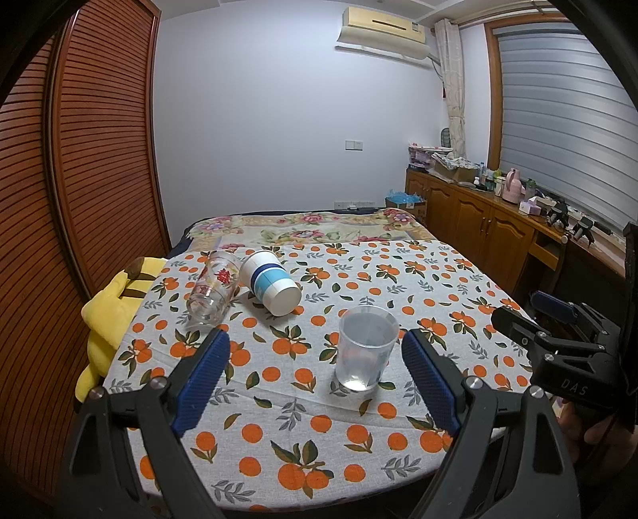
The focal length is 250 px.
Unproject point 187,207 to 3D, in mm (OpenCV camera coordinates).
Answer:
(-1258, -561, 2087)

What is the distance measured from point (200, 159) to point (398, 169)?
192.4cm

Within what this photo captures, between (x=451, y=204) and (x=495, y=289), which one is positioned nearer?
(x=495, y=289)

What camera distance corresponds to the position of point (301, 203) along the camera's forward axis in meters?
2.323

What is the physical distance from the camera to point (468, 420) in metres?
0.050

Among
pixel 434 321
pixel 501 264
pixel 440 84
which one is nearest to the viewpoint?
pixel 434 321

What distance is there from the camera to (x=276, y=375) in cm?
25.2

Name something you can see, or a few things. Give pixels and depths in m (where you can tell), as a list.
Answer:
- orange-print tablecloth (359,279): 0.428 m
- wooden wardrobe (80,159)
- clear plastic cup (366,347)
- yellow plush toy (108,315)
- floral blanket (303,229): 1.332 m
- cluttered sideboard (479,215): 1.506 m

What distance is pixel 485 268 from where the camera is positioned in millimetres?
1499

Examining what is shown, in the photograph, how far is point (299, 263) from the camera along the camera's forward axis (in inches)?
18.55

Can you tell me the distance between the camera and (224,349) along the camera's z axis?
0.101 metres

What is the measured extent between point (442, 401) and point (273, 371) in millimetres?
223

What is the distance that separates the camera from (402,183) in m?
2.359

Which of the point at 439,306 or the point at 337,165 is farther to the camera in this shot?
the point at 337,165

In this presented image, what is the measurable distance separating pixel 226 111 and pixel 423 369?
7.466 ft

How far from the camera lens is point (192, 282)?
0.399 m

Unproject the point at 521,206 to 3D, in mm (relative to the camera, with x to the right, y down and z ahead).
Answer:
(1364, -398, 1187)

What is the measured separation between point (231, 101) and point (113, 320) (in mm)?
2014
